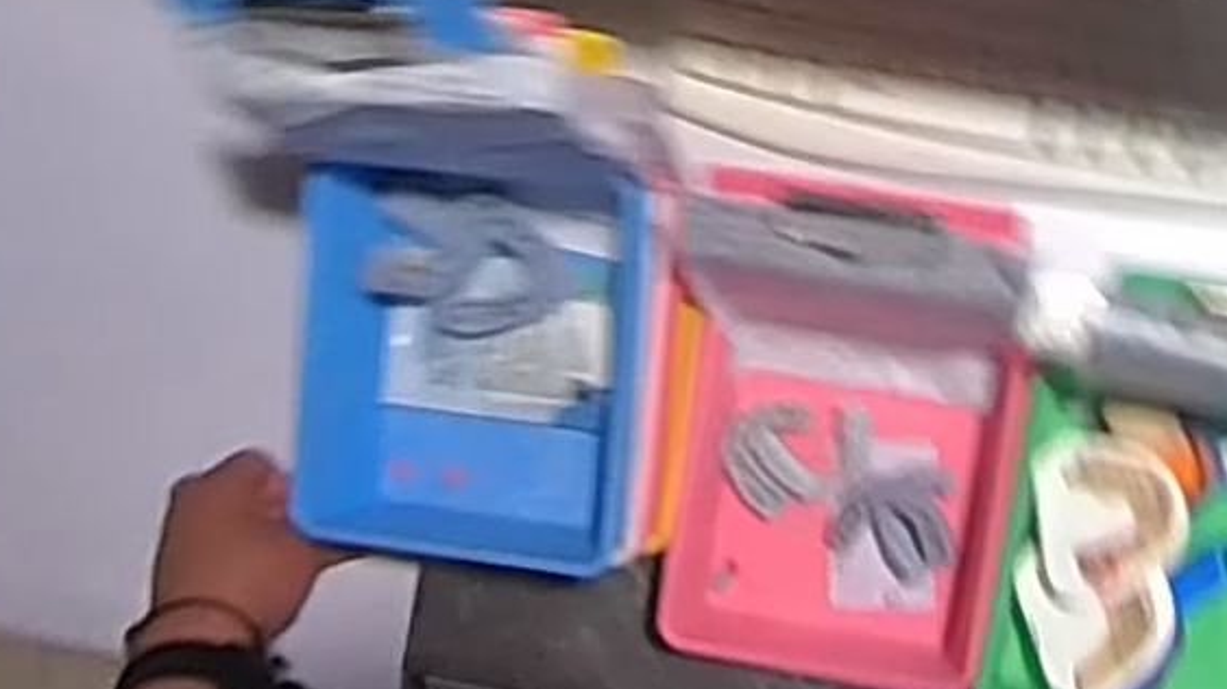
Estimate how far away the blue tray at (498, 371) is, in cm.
67.9
